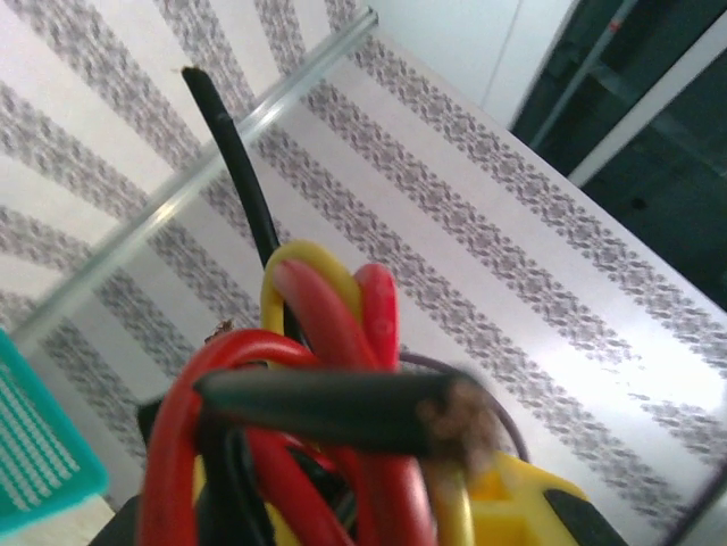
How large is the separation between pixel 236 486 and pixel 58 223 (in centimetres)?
79.4

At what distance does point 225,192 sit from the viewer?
33.61 inches

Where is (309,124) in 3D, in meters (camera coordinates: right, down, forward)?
(-0.091, -0.297, 0.872)

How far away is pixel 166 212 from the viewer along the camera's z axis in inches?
32.95

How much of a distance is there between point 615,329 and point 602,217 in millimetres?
199

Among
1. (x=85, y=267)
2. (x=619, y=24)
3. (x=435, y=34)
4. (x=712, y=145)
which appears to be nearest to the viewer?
(x=85, y=267)

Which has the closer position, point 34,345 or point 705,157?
point 34,345

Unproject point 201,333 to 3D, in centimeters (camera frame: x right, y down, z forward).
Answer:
(-27.8, 10.3, 80.5)

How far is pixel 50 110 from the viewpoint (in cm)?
56.6

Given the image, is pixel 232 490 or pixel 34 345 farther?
pixel 34 345

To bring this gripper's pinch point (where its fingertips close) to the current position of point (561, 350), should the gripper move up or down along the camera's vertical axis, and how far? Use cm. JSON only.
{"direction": "down", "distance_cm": 9.3}

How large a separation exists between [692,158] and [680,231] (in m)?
0.630

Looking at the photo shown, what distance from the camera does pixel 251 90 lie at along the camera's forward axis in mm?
823

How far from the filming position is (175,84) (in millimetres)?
685

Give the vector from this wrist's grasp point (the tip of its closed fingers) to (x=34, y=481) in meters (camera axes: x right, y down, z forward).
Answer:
(-0.400, 0.220, 0.455)

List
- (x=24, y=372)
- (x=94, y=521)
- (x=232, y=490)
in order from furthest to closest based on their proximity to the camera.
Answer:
(x=94, y=521)
(x=24, y=372)
(x=232, y=490)

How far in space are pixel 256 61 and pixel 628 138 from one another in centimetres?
193.3

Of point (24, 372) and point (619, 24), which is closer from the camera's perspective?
point (24, 372)

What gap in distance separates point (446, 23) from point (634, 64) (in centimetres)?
150.5

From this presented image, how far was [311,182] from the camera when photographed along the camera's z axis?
84.9cm

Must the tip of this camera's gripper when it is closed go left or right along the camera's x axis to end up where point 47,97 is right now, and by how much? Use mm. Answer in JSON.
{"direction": "left", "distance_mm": 385}

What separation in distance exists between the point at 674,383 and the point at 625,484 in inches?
7.31

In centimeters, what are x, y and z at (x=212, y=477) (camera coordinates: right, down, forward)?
(-2.1, 3.0, 6.6)

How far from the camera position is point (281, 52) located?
0.808 metres

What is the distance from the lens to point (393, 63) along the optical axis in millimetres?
888

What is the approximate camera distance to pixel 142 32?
0.583m

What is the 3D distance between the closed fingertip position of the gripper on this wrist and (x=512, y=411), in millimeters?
737
